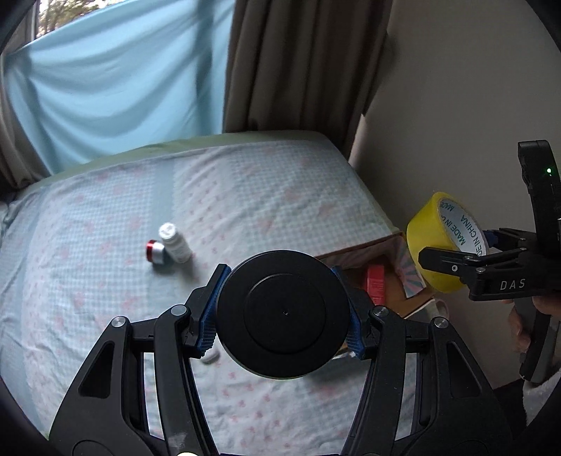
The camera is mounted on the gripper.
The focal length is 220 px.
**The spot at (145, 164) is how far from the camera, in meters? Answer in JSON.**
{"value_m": 0.60}

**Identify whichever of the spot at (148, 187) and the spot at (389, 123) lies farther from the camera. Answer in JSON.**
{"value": "spot at (389, 123)"}

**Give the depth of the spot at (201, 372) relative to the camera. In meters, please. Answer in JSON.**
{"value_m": 0.31}

